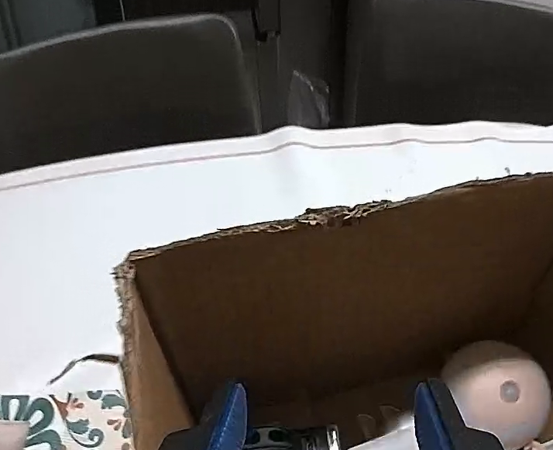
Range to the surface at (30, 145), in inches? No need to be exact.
22 inches.
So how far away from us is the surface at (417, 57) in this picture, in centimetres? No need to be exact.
65 centimetres.
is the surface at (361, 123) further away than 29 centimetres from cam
Yes.
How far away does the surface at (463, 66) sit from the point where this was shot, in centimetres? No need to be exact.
65 centimetres.
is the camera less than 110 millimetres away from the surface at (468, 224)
No.
